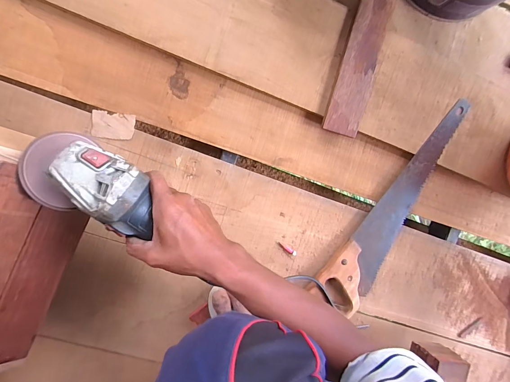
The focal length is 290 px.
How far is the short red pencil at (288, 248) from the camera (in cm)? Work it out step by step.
Opposite edges: (277, 242), (296, 254)
Physical size parallel to the image plane ≈ 4.3 cm
Size in pixels = √((296 − 277)² + (254 − 242)²) = 22 px
Depth = focal length × physical size ÷ size in pixels = 290 × 4.3 ÷ 22 = 56.7 cm
